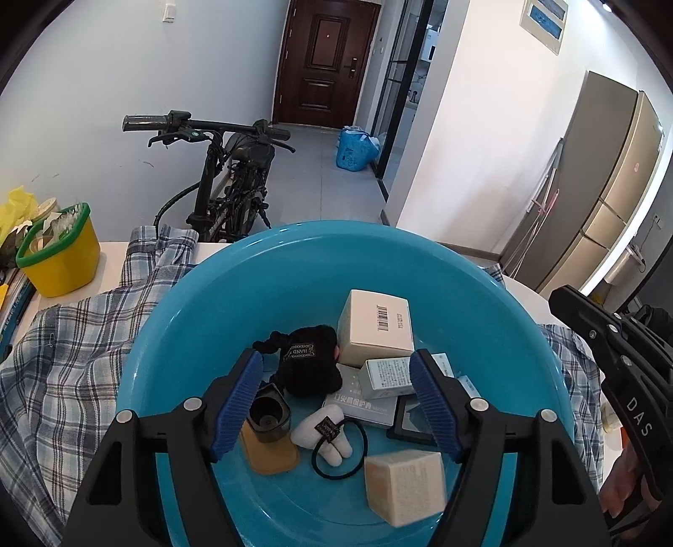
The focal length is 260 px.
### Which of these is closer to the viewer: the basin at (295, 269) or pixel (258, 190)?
The basin at (295, 269).

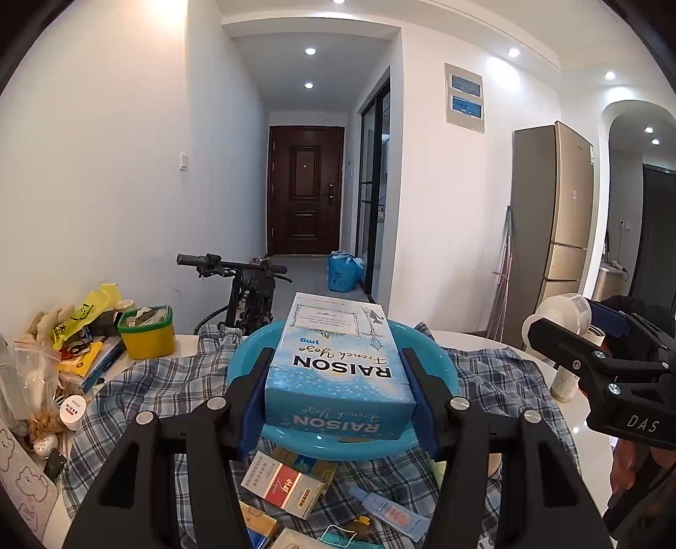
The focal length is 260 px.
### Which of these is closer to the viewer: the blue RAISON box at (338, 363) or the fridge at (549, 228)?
The blue RAISON box.

